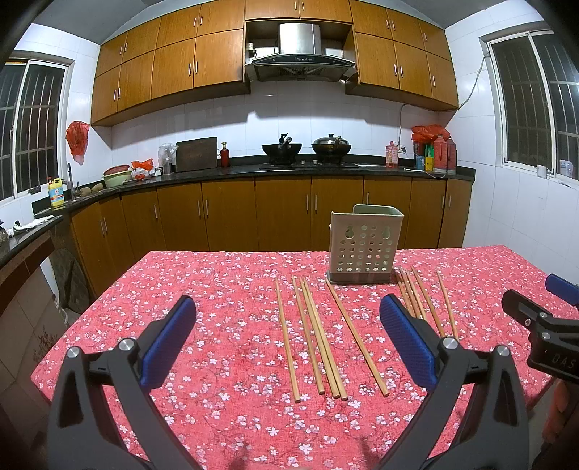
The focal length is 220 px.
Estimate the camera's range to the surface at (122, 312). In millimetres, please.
Looks like 300 millimetres.
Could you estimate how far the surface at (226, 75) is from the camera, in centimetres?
Depth: 130.1 centimetres.
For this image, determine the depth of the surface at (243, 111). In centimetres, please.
About 173.0 centimetres from the camera.
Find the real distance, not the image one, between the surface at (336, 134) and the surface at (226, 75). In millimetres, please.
They're about 1084 millimetres apart.
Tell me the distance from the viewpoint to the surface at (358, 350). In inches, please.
The camera is 10.1 inches from the surface at (358, 350).
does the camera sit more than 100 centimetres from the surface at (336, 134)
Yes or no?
yes
